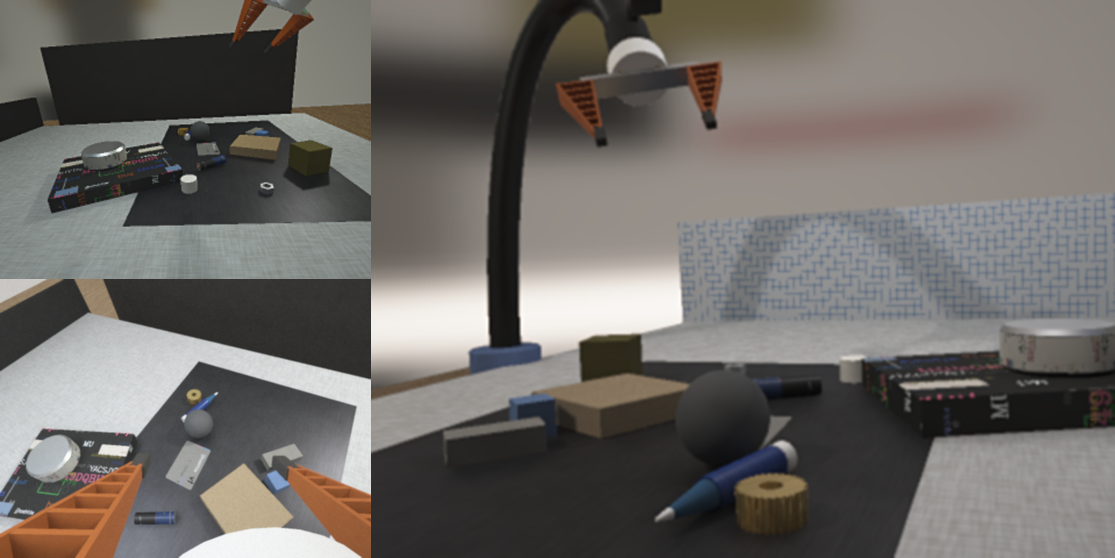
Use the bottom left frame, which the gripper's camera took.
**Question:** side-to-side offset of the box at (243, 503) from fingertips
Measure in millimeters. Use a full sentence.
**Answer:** Relative to the jaws, the side-to-side position of the box at (243, 503) is 71 millimeters to the right.

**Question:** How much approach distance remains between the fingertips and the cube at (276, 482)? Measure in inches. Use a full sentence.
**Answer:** The forward offset of the cube at (276, 482) from the gripper's fingertips along the tool axis is 6.4 inches.

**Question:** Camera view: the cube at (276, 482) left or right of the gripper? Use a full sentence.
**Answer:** Measured against the claw, the cube at (276, 482) lies right.

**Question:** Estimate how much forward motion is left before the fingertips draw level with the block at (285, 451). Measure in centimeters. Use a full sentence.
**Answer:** Along where the gripper points, the separation between its tips and the block at (285, 451) is 20.7 centimeters.

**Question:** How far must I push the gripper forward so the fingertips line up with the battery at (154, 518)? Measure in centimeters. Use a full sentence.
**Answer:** In the pointing direction, the distance still to close between the jaws and the battery at (154, 518) is 15.0 centimeters.

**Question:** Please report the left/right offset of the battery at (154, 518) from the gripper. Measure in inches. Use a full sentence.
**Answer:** The left/right displacement of the battery at (154, 518) relative to the tool tip is 2.7 inches to the left.

